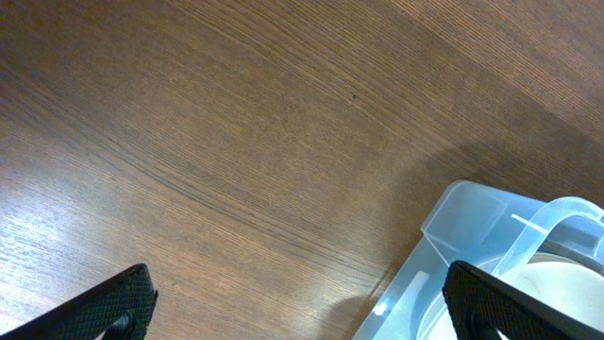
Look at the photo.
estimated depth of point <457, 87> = 319 millimetres
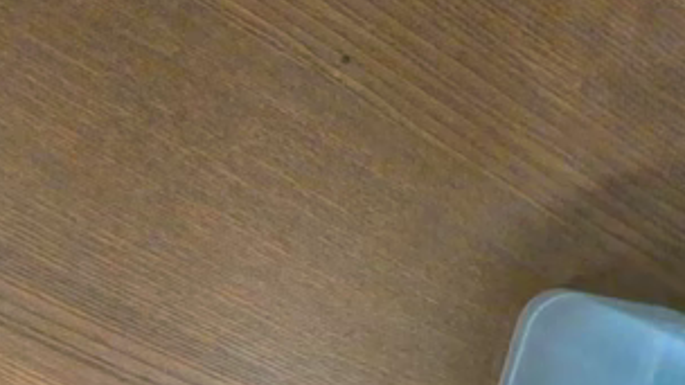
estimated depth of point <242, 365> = 332 millimetres
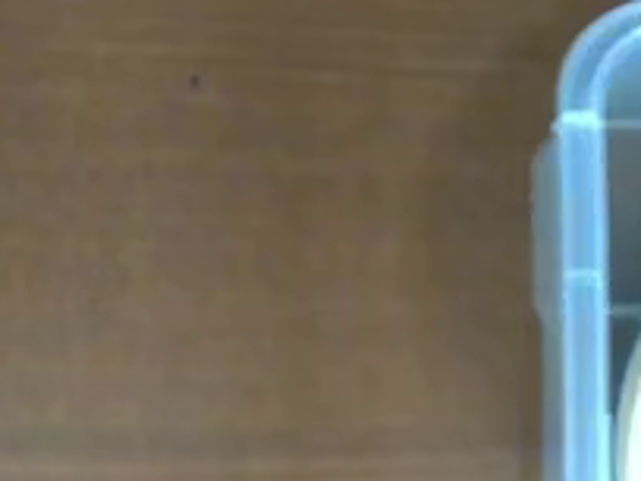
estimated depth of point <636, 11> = 271 millimetres
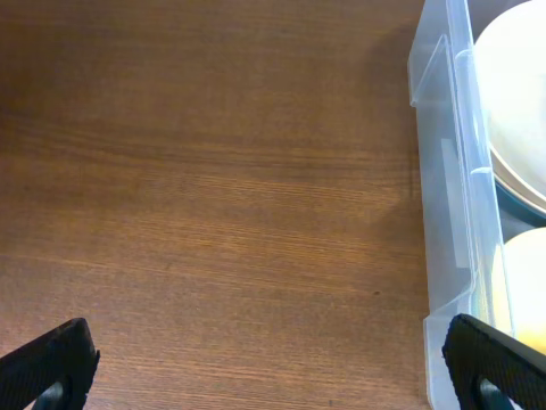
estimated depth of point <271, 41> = 408 millimetres
